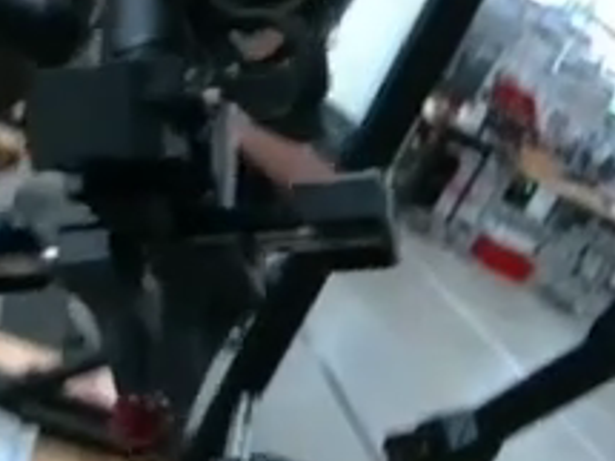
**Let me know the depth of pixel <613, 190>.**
About 554.3 cm from the camera.

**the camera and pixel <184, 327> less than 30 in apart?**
yes

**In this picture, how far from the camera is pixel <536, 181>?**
The camera is 561.5 cm from pixel <536, 181>.

